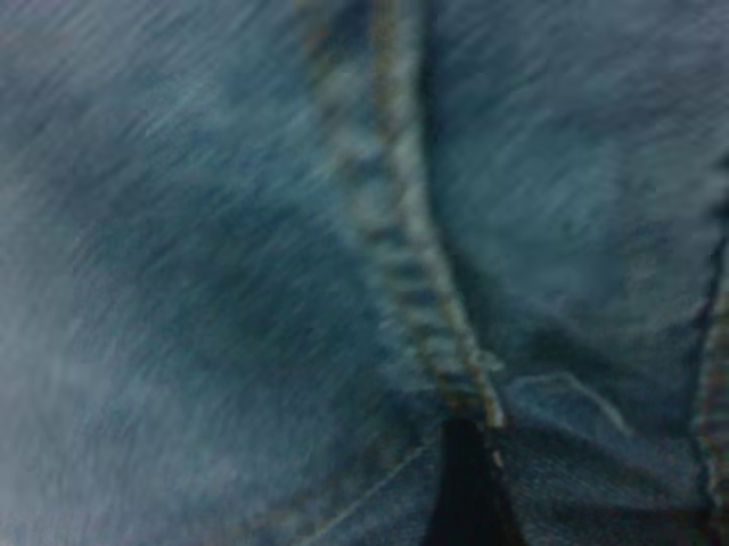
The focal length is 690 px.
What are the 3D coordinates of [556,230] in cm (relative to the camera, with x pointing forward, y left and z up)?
(11.0, -3.1, 0.8)

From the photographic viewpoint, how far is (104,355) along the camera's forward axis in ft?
0.387

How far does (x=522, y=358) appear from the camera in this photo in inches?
4.69

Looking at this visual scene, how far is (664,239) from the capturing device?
0.110 metres

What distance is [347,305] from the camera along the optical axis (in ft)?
0.387

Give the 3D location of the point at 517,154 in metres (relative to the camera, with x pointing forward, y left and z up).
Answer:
(0.108, -0.025, 0.019)

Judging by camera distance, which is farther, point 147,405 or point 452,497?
point 147,405

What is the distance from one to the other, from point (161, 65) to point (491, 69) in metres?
0.050

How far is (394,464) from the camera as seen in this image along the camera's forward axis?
0.416ft

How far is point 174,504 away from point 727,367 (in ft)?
0.318

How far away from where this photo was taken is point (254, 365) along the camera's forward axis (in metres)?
0.121

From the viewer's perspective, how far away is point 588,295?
0.370ft

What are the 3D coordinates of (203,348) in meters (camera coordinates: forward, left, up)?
(0.119, 0.027, -0.012)

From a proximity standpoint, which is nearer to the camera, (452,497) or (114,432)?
(452,497)

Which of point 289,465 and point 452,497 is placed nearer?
point 452,497

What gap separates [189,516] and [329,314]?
0.045 metres

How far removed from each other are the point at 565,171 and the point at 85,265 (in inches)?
3.10

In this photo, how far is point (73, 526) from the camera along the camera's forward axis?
4.81 inches

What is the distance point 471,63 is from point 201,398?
0.234 ft

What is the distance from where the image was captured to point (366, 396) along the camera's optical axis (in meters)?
0.124
